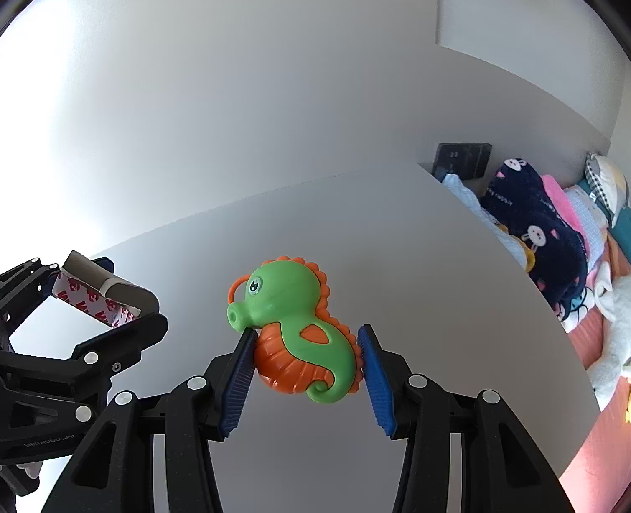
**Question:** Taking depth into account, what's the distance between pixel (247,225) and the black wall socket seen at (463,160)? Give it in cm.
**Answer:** approx 42.8 centimeters

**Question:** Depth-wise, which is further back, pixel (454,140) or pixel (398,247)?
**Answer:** It's pixel (454,140).

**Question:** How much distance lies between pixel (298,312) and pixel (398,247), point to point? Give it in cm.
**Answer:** 20.5 centimeters

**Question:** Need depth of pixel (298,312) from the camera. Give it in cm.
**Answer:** Roughly 11.2 centimeters.

